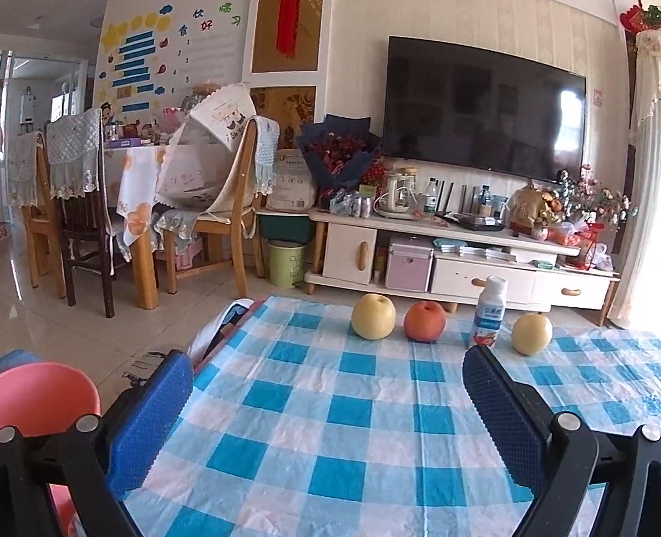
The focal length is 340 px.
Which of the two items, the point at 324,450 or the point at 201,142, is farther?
the point at 201,142

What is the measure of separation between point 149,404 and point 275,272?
180.8cm

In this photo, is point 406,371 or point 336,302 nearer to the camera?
point 406,371

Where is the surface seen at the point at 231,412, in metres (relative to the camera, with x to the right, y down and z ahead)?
(-0.124, 0.183, 0.388)

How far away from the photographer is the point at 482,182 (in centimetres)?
173.7

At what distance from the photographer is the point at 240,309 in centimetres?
64.5

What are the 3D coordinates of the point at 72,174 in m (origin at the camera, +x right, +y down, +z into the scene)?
(-1.065, -0.375, 1.054)

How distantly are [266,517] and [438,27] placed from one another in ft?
6.998

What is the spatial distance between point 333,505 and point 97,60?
3232mm

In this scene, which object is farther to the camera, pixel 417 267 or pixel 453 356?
pixel 417 267

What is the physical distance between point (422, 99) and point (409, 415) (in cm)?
167.0

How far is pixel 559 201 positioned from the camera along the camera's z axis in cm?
159.5

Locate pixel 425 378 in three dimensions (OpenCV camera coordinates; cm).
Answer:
(14.6, 16.9, 48.8)

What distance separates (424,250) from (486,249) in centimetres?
36.1

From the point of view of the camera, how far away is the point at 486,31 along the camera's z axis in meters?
1.438

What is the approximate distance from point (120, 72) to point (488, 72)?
2.595 metres

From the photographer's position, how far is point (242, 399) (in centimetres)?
41.4

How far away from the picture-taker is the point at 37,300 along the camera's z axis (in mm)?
1356

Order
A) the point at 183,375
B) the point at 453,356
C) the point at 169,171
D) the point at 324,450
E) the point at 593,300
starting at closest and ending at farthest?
the point at 183,375, the point at 324,450, the point at 453,356, the point at 169,171, the point at 593,300

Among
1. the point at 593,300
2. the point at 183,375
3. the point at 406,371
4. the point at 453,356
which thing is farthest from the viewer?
the point at 593,300

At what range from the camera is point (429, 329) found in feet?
1.866

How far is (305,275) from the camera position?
1.775 metres

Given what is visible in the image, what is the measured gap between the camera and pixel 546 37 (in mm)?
1355
